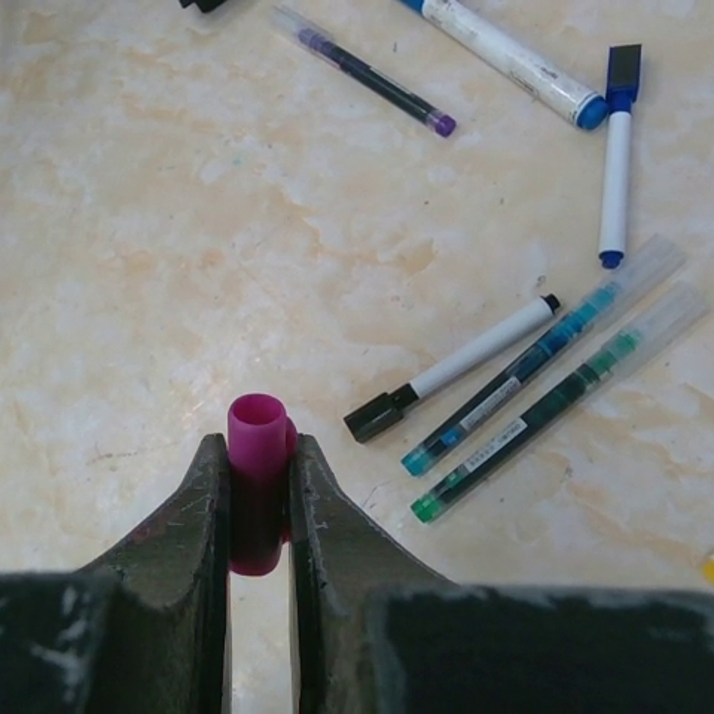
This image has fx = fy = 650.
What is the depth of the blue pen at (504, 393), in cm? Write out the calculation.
Real size ~ 14.3 cm
Edges: (412, 474), (673, 245)
Apparent size = sqrt((673 - 412)**2 + (474 - 245)**2) = 347 px
Depth = focal length * real size / apparent size = 650 * 14.3 / 347 = 26.8 cm
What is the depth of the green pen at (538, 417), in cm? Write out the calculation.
Real size ~ 14.3 cm
Edges: (417, 513), (699, 293)
Apparent size = sqrt((699 - 417)**2 + (513 - 293)**2) = 358 px
Depth = focal length * real size / apparent size = 650 * 14.3 / 358 = 26.0 cm
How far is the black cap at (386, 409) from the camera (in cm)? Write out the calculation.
Real size ~ 3.2 cm
Edges: (352, 431), (413, 392)
Apparent size = sqrt((413 - 352)**2 + (431 - 392)**2) = 72 px
Depth = focal length * real size / apparent size = 650 * 3.2 / 72 = 28.9 cm
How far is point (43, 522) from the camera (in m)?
0.347
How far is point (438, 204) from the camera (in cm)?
31.1
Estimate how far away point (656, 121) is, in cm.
28.3
